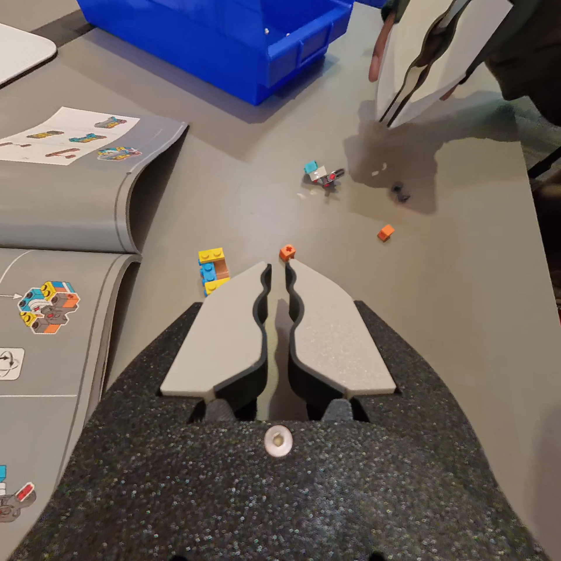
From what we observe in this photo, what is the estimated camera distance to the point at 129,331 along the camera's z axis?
0.493 ft

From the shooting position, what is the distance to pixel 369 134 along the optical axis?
275 millimetres

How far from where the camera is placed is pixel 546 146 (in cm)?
151.8

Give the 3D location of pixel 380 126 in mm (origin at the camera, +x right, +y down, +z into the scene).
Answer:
(121, -186, 285)

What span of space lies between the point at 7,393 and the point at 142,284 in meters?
0.082

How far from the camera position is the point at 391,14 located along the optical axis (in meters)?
0.179

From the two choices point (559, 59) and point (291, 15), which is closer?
point (559, 59)

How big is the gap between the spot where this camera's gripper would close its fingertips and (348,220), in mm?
104

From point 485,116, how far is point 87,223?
1.584 ft

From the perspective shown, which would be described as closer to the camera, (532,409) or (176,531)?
(176,531)

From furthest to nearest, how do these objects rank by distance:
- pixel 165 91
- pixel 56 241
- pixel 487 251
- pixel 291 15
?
pixel 291 15 > pixel 165 91 > pixel 487 251 > pixel 56 241

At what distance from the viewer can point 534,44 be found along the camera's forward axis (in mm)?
229

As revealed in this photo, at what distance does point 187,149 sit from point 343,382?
25.0 cm

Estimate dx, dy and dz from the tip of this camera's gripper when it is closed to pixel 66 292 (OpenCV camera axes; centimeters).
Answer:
(-12.2, 1.6, -1.0)

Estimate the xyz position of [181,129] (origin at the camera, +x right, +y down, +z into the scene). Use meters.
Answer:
(-0.097, -0.147, 0.229)

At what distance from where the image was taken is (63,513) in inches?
1.70

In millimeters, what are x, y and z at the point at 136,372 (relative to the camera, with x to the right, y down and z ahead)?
(-42, 27, 68)

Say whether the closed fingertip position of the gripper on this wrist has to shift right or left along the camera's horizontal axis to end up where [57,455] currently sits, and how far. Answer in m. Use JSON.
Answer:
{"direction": "left", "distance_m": 0.109}

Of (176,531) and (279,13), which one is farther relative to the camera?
(279,13)

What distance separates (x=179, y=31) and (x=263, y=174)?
7.29 inches

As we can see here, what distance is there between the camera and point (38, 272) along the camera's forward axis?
13.7 cm

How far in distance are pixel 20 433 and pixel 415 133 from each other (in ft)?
1.395

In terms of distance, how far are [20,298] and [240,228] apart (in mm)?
139

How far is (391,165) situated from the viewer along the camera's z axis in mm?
255

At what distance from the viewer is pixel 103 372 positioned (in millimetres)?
132

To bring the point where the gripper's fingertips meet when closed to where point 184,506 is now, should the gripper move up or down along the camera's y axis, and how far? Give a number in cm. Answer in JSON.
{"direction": "down", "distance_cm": 4.9}

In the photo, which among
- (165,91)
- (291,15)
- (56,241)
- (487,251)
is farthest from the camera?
(291,15)
